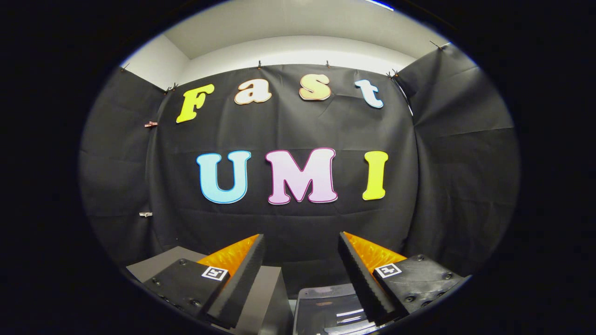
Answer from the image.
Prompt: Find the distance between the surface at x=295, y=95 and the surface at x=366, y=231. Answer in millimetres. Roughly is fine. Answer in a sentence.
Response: Between the surface at x=295, y=95 and the surface at x=366, y=231, the distance is 981 mm.

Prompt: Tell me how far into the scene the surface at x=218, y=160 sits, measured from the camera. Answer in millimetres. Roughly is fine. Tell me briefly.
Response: The depth of the surface at x=218, y=160 is 739 mm.

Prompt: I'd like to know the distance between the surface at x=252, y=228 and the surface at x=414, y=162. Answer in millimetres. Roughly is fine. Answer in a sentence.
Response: From the surface at x=252, y=228 to the surface at x=414, y=162 it is 1088 mm.

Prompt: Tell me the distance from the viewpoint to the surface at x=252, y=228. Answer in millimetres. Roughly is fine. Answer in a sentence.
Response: From the lens, the surface at x=252, y=228 is about 738 mm away.

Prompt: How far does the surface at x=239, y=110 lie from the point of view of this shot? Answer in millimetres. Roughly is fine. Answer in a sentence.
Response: In camera coordinates, the surface at x=239, y=110 has a depth of 754 mm.

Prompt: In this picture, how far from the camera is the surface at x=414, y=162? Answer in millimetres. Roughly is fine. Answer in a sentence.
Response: The estimated depth of the surface at x=414, y=162 from the camera is 797 mm.

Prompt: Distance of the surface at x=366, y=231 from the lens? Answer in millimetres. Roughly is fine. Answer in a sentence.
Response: Relative to the camera, the surface at x=366, y=231 sits at a depth of 761 mm.

